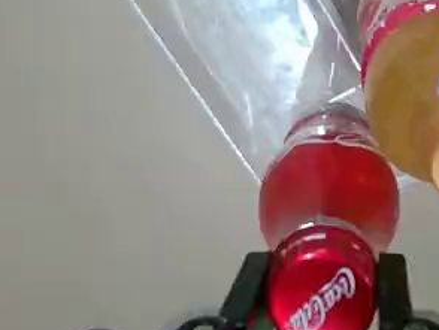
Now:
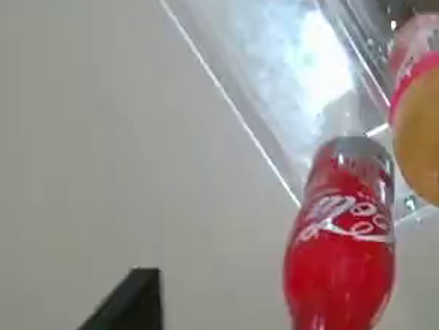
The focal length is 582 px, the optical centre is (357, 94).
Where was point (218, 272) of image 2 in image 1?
[183, 248]
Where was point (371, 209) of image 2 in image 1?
hidden
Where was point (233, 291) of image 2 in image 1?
[199, 267]
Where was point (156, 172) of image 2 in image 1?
[110, 143]
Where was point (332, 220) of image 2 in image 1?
hidden
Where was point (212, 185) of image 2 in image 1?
[173, 156]
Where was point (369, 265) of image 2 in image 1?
hidden
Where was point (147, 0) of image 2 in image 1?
out of view
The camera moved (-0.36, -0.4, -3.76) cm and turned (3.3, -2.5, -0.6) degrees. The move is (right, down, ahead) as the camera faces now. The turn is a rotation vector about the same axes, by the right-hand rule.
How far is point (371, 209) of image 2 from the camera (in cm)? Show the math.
Same point in image 1: hidden, so can't triangulate
Depth by eye ~ 27.5 cm
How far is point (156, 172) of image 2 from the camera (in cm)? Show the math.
Same point in image 1: (110, 143)
Lens distortion: small
Without the rotation = (110, 143) rotated by (-3.3, 2.5, 0.6) degrees = (137, 173)
Parallax in x = 137 - 156 = -19 px
Pixels from centre = 137 - 357 = -220 px
Depth = (focal length * move right - pixels from centre * move ahead) / parallax = (582 * (-0.36) - (-220) * (-3.76)) / (-19) = (-209.52 - 827.2) / (-19) = -1036.72 / (-19) = 54.6 cm
